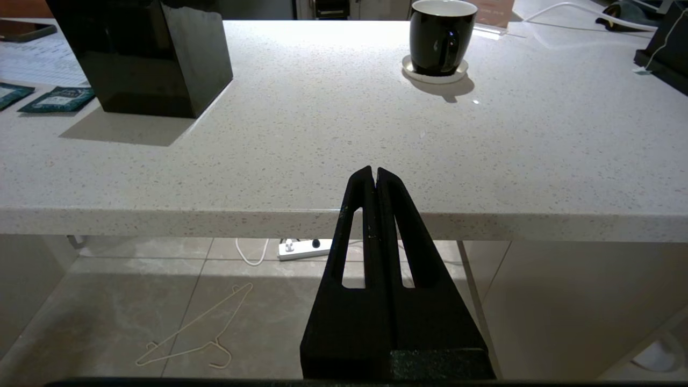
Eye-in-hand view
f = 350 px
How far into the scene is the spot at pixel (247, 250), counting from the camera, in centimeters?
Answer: About 138 cm
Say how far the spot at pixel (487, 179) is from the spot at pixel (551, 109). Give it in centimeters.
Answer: About 20 cm
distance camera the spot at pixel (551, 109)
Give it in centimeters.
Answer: About 47 cm
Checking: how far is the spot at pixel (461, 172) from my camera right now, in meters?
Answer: About 0.37 m
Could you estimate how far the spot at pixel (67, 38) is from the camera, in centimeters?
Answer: About 40 cm
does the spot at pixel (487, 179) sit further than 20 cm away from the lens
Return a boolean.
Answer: True
